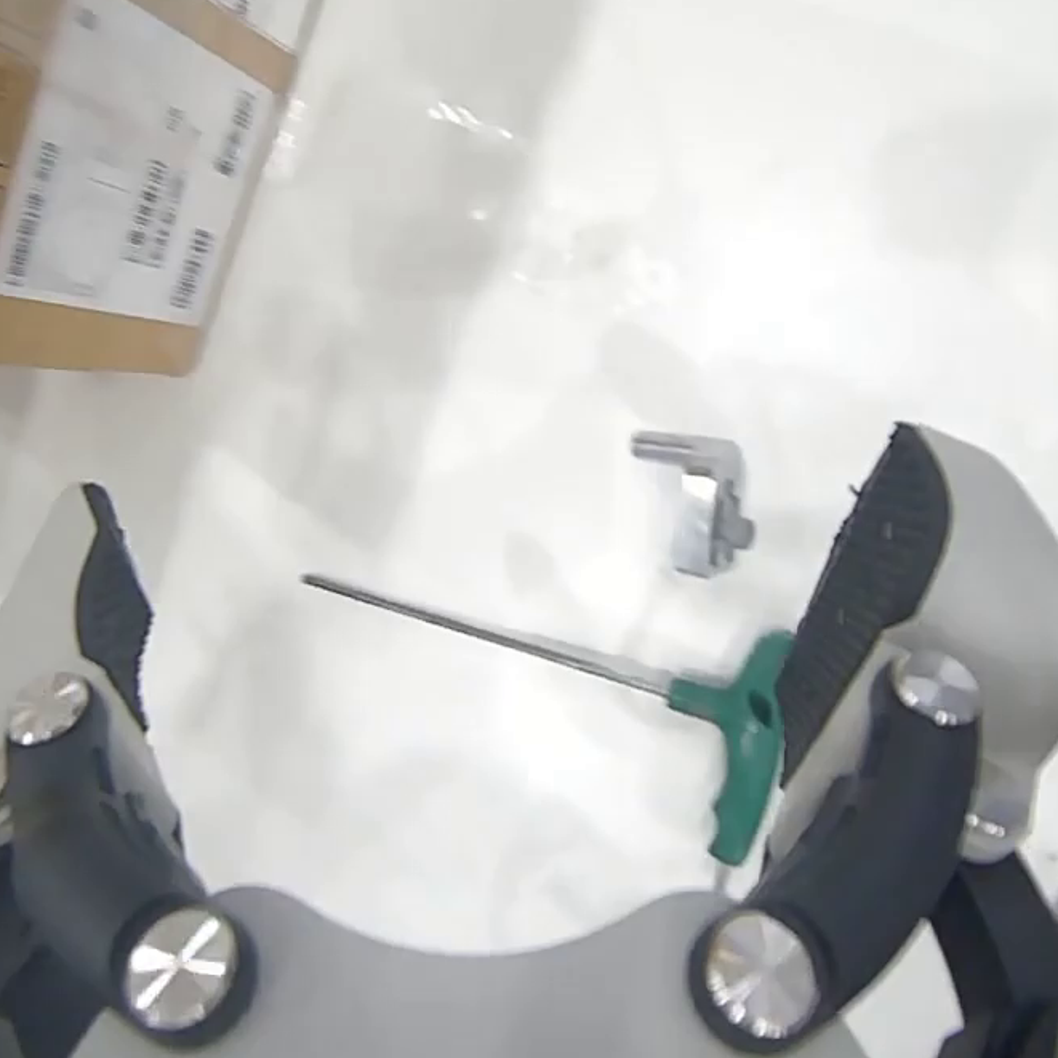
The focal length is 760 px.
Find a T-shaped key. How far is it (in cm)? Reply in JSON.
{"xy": [716, 530], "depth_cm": 22.7}
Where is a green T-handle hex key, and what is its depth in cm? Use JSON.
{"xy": [738, 706], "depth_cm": 23.5}
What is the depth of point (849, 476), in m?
0.235
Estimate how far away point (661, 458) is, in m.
0.246
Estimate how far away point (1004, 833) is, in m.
0.073
